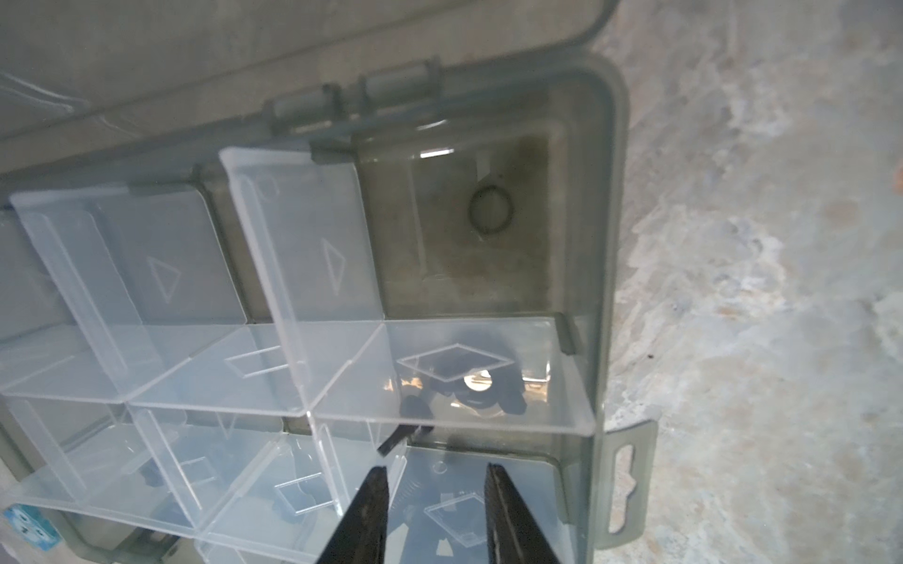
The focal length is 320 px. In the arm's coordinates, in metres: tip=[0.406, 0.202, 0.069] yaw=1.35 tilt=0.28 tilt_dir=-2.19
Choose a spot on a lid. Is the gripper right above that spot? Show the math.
Lid: pixel (152, 67)
Spot straight below the gripper: (472, 370)
Error right in the picture ~ -0.142 m
Error up in the picture ~ 0.119 m
Picture right, in the arm's axes = (cos(yaw), sin(yaw)) = (cos(1.35), sin(1.35)) = (0.219, 0.976)
Picture up, in the arm's axes = (-sin(yaw), cos(yaw)) = (-0.976, 0.219)
Move = error right * picture right + error up * picture up = -0.142 * (0.219, 0.976) + 0.119 * (-0.976, 0.219) = (-0.147, -0.113) m
Target = tip + move = (0.406, 0.202) + (-0.147, -0.113) = (0.259, 0.089) m
Distance to move = sqrt((-0.147)**2 + (-0.113)**2) = 0.185 m
Lined up (within 0.02 m)? 0.185 >= 0.02, so no
